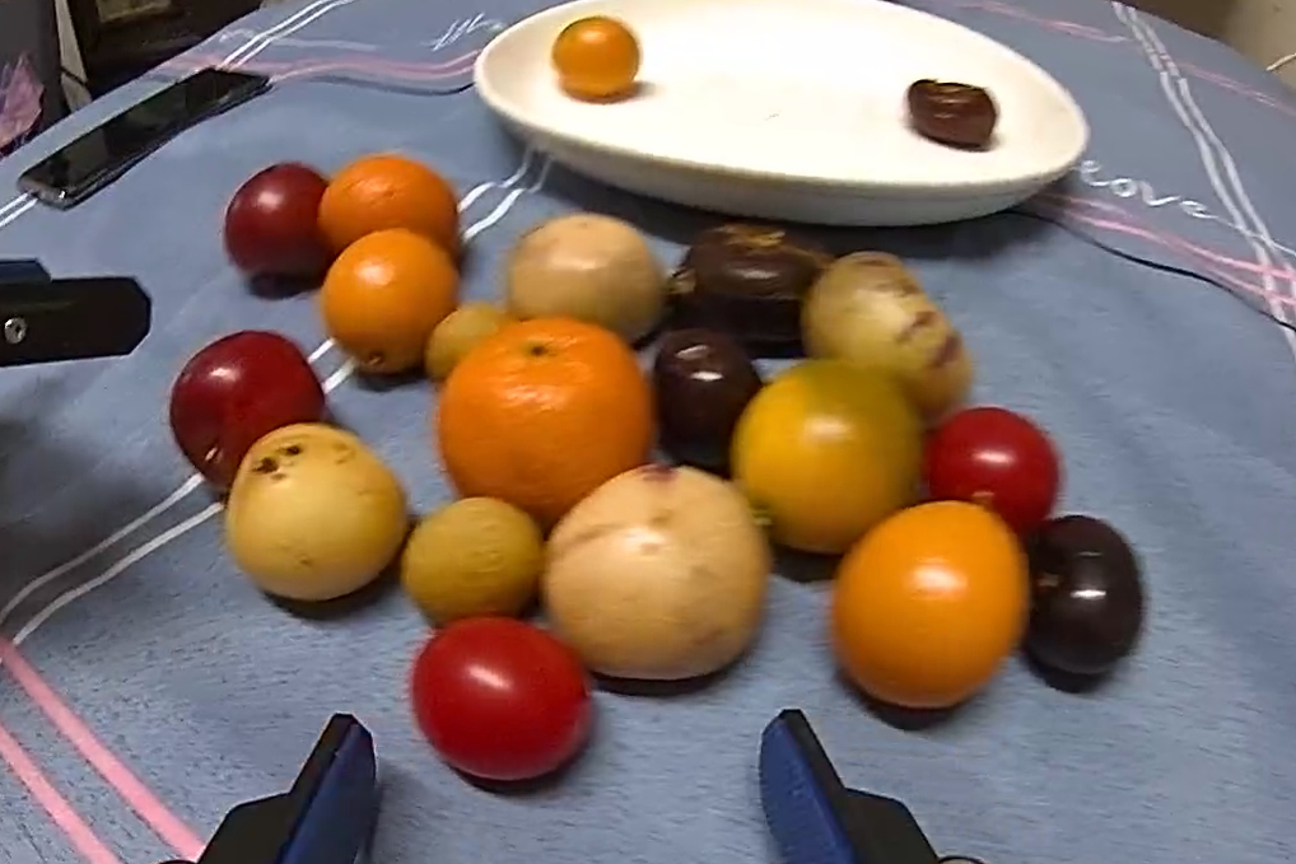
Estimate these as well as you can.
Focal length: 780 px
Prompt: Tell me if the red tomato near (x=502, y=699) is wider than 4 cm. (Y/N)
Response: N

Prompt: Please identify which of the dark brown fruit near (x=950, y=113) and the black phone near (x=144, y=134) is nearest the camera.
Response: the dark brown fruit

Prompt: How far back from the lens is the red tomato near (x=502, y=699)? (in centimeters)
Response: 12.0 cm

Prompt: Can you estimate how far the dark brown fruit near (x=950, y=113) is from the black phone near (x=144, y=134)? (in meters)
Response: 0.422 m

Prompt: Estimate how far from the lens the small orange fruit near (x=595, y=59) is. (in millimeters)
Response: 292 mm

